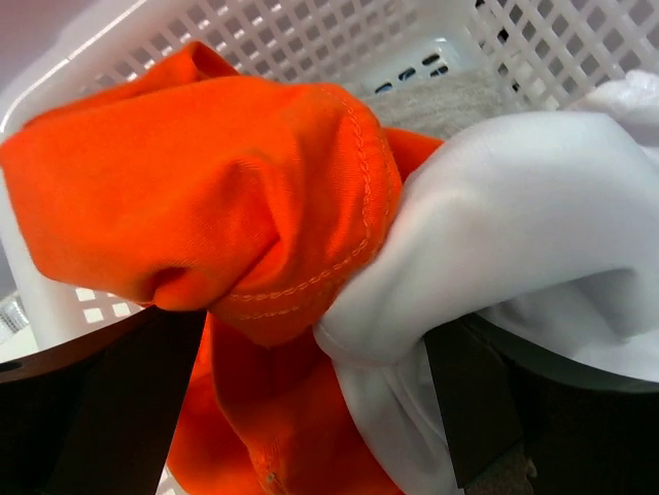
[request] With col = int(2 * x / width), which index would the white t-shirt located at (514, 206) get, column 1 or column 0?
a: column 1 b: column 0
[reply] a: column 1
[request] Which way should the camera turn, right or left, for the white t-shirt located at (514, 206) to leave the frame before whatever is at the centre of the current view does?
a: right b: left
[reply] b: left
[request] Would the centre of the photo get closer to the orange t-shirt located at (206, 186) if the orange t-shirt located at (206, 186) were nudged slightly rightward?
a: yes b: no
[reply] a: yes
